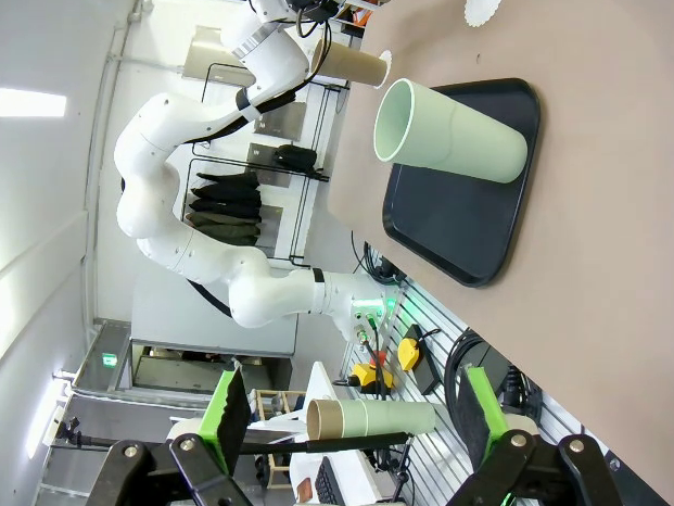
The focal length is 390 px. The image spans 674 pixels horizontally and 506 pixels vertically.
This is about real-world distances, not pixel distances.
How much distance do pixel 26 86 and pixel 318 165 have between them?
3.052 m

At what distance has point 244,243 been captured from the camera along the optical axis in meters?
4.112

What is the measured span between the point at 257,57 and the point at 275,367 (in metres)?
4.921

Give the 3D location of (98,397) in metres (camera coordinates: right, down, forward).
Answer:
(-2.484, 1.481, 3.377)

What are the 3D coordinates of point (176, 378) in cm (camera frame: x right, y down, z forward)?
(-216.3, 166.9, 482.2)

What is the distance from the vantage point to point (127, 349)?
4.477m

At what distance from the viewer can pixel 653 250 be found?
248 mm

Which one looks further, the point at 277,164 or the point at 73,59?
the point at 277,164

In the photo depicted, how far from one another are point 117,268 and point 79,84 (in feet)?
7.372

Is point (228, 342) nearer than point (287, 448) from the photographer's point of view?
No

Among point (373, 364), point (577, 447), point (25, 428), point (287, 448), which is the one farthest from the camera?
point (25, 428)

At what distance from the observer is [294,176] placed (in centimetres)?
425.0

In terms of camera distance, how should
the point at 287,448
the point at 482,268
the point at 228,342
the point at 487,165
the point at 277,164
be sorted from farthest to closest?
the point at 228,342 → the point at 277,164 → the point at 287,448 → the point at 482,268 → the point at 487,165

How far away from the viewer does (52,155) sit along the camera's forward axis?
2.753 m

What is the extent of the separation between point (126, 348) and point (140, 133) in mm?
4685

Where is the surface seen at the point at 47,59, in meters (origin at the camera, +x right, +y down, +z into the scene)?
(-2.286, -1.547, 2.235)

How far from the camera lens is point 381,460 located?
2.852 ft

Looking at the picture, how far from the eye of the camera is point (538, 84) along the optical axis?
1.276 feet

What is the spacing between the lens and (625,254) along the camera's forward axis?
276 millimetres

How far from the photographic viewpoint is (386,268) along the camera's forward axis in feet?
3.233

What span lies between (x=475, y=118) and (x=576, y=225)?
0.149 meters

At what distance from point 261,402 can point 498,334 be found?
328.2 cm

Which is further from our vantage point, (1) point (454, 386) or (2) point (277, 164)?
(2) point (277, 164)
